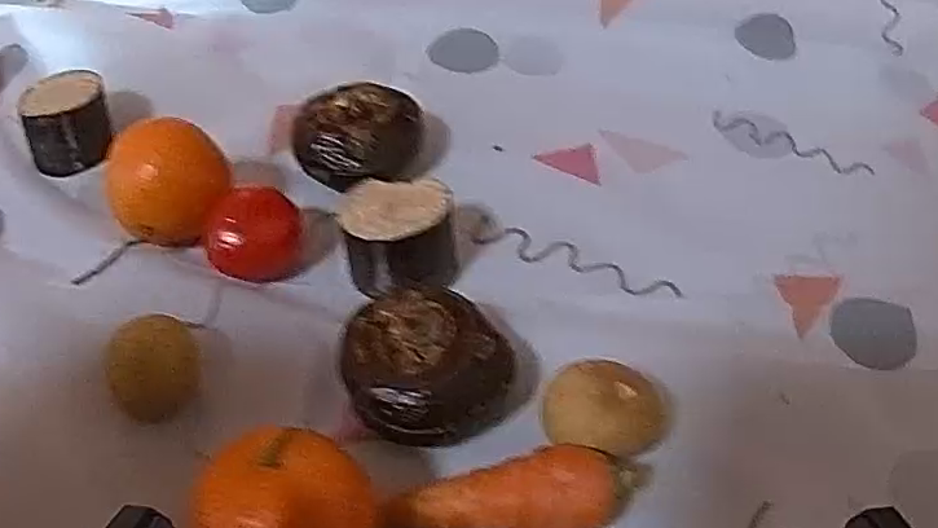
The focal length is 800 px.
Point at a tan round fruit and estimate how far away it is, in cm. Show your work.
Pixel: (599, 401)
Edge pixels: (544, 392), (666, 421)
Size in pixels = sqrt((666 - 544)^2 + (421 - 392)^2) = 125 px
True size ≈ 3.1 cm
Depth = focal length * true size / size in pixels = 800 * 3.1 / 125 = 19.8 cm
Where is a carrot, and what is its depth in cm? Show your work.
Pixel: (556, 489)
Edge pixels: (412, 491), (624, 491)
Size in pixels = 624 - 412 = 212 px
True size ≈ 4.8 cm
Depth = focal length * true size / size in pixels = 800 * 4.8 / 212 = 18.1 cm
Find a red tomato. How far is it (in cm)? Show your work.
Pixel: (254, 227)
Edge pixels: (252, 185), (252, 281)
Size in pixels = 281 - 185 = 96 px
True size ≈ 2.8 cm
Depth = focal length * true size / size in pixels = 800 * 2.8 / 96 = 23.3 cm
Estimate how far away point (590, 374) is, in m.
0.189
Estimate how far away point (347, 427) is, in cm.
19.6
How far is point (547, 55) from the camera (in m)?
0.334
